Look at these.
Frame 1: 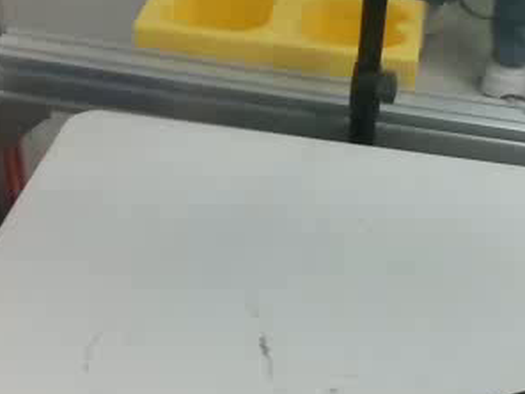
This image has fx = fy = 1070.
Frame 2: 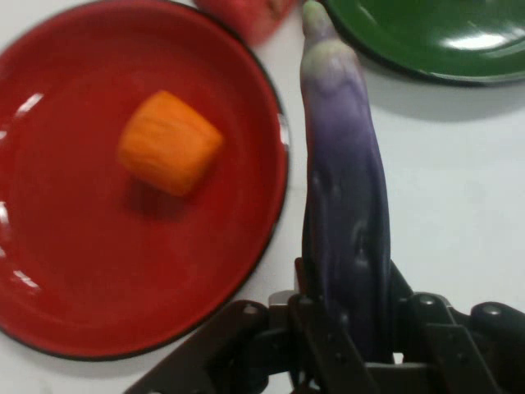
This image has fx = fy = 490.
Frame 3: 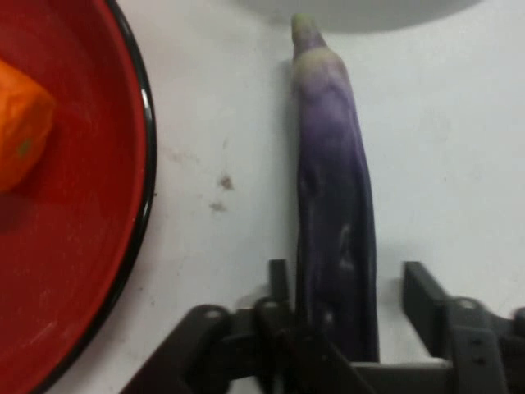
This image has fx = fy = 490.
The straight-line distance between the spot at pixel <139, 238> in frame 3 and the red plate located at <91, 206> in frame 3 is thirty-seven millimetres.
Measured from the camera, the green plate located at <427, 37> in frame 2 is three hundred thirty-four millimetres away.
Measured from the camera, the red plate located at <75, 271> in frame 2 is three hundred twenty millimetres away.
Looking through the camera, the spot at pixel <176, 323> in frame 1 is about six hundred seventy-six millimetres away.
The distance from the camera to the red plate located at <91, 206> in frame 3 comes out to two hundred eleven millimetres.
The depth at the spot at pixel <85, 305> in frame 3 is two hundred millimetres.
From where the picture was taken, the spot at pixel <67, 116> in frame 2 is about three hundred forty-five millimetres away.
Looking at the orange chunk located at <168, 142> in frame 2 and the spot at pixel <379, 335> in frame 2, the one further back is the orange chunk located at <168, 142> in frame 2.
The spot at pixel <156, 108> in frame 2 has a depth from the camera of two hundred ninety-one millimetres.
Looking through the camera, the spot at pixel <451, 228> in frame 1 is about seven hundred sixty-six millimetres away.
